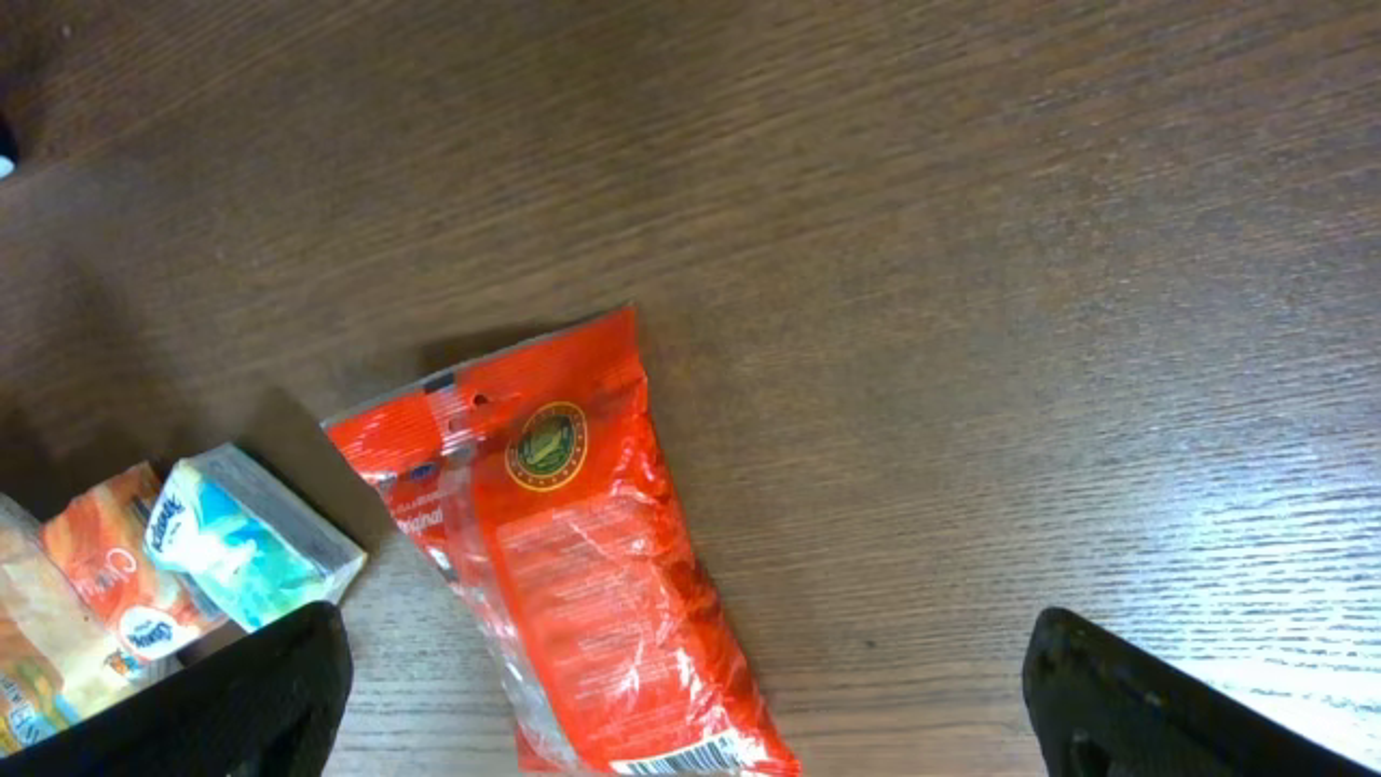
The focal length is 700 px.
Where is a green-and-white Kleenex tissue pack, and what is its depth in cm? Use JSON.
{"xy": [238, 536], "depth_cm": 25.9}
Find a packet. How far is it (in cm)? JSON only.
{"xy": [152, 605], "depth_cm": 28.3}
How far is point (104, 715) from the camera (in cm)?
6.4
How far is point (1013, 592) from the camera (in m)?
0.212
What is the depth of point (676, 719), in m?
0.215
